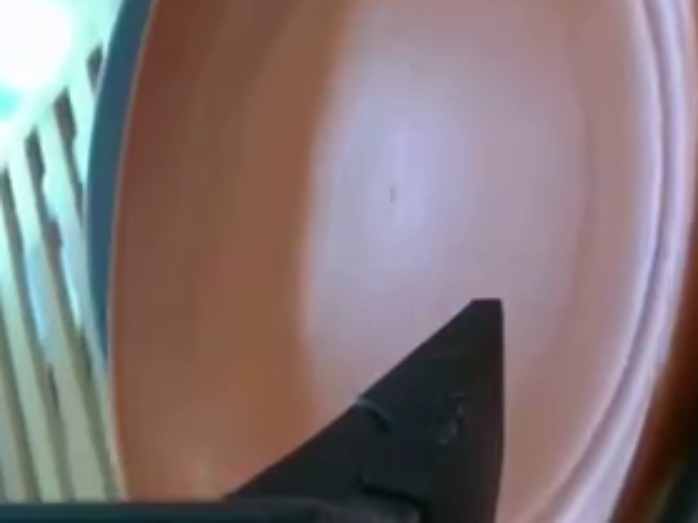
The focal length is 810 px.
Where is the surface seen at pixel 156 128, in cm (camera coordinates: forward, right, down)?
(22.6, -4.9, -3.5)

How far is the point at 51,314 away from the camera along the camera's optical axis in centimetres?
33.7

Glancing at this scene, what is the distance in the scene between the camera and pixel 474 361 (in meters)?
0.084

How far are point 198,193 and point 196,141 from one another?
0.014 meters

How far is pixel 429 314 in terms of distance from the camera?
164 millimetres

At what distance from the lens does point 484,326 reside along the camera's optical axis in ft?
0.305

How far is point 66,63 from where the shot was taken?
33.5cm

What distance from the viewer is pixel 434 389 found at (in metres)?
0.077

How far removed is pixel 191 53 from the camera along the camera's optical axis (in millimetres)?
221

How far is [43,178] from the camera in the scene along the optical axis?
0.346 m

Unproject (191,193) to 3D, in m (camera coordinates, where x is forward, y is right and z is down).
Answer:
(0.225, -0.040, -0.018)

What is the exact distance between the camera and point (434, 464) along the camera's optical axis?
6.4cm

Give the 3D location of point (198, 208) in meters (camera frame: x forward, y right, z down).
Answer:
(0.224, -0.038, -0.014)
